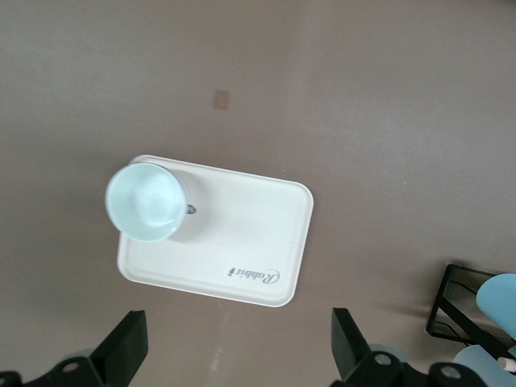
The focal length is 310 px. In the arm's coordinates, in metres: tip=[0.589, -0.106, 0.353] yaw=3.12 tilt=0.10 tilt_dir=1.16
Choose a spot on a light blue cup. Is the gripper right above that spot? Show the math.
Light blue cup: pixel (147, 207)
Spot straight below the gripper: (262, 196)
Gap right in the picture ~ -0.185 m
Gap up in the picture ~ -0.012 m
Picture right, in the arm's axes = (cos(yaw), sin(yaw)) = (cos(3.12), sin(3.12)) = (-1.000, 0.022)
Picture up, in the arm's axes = (-sin(yaw), cos(yaw)) = (-0.022, -1.000)
Move = gap right * picture right + gap up * picture up = -0.185 * (-1.000, 0.022) + (-0.012) * (-0.022, -1.000) = (0.185, 0.008) m
Goal = tip + move = (0.589, -0.106) + (0.185, 0.008) = (0.774, -0.098) m
Length of the move = sqrt(0.185**2 + 0.008**2) = 0.185 m
Lined up (within 0.02 m)? 0.185 >= 0.02, so no
